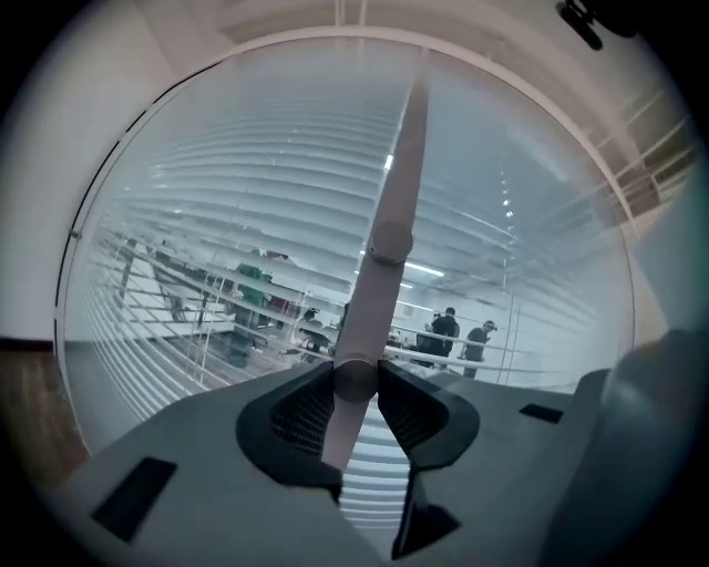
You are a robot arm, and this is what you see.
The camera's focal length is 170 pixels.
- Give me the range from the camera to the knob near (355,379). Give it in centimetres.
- Around 9.9cm
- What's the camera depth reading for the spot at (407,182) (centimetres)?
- Around 12.5cm
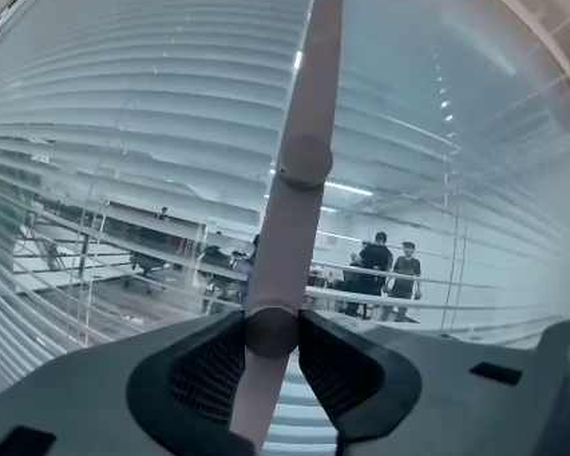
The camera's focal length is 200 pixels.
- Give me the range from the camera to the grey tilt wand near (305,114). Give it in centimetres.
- Around 11.9cm
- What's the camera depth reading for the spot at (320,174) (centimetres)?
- Around 11.3cm
